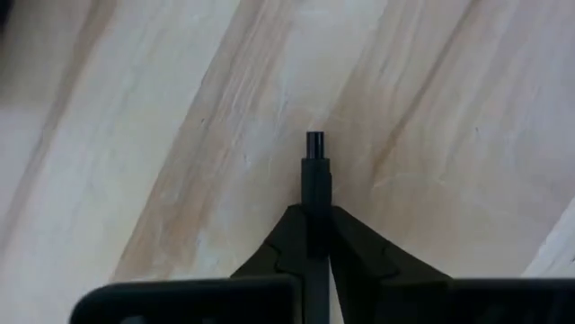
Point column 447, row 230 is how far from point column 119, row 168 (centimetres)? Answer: 10.7
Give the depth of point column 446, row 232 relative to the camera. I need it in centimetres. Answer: 9.0
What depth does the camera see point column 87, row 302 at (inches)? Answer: 1.4
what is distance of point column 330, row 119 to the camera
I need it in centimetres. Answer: 8.8
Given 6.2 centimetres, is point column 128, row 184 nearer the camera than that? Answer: no
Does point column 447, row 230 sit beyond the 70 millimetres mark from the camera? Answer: yes
